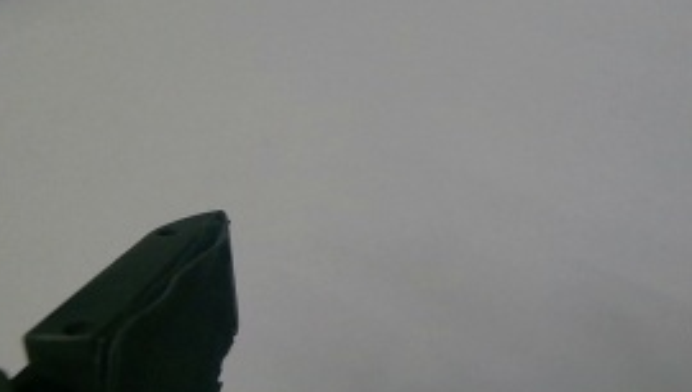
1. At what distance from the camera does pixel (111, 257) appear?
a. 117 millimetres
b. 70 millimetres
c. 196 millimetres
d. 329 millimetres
c
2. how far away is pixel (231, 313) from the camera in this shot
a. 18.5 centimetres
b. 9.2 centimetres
b
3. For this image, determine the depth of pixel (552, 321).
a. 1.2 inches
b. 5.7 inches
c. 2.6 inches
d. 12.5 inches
b
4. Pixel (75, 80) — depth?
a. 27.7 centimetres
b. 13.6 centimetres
a
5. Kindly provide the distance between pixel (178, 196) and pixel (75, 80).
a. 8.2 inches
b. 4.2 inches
b
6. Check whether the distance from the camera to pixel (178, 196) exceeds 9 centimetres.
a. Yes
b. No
a
